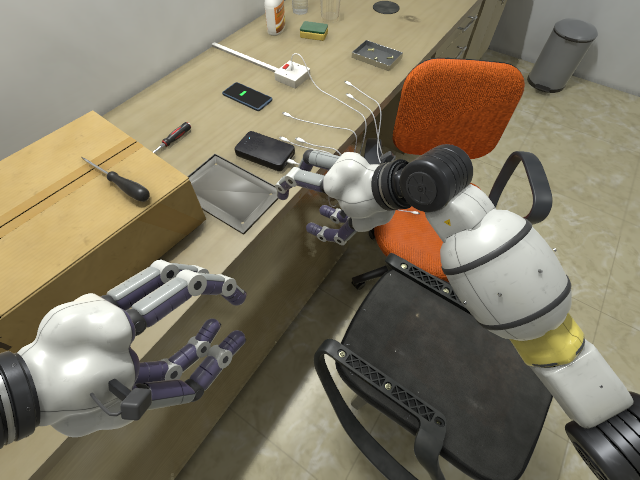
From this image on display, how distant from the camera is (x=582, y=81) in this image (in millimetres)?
2517

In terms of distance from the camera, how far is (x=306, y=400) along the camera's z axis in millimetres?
1361

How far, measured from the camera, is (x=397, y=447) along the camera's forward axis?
1278 mm

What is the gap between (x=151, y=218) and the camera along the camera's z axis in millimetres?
728

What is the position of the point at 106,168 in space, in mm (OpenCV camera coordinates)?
(-457, -153, 766)

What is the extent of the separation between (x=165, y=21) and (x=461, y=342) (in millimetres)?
1295

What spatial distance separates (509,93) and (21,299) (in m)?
1.32

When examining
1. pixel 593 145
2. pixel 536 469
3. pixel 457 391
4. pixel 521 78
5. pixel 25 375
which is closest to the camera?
pixel 25 375

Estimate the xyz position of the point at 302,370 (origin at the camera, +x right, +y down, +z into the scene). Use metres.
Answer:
(-0.069, 0.518, 1.422)

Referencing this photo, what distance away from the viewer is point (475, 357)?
0.95 m

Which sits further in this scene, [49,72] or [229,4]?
[229,4]

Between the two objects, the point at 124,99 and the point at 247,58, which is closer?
the point at 124,99

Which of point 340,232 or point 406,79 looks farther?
point 406,79

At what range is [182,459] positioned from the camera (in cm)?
119.6

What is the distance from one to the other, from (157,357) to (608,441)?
784mm

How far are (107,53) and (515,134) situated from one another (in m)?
2.17

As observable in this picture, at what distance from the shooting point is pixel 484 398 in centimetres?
89.5

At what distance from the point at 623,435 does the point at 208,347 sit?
590 mm

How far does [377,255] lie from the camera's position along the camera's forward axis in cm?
171.8

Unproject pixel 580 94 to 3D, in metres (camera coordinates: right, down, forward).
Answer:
(1.769, -0.988, 2.434)

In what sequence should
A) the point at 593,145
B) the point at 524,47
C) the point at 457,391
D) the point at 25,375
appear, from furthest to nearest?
the point at 524,47 > the point at 593,145 > the point at 457,391 > the point at 25,375

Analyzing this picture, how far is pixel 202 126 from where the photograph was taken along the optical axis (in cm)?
106.2

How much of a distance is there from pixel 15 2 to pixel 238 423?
136.4 cm
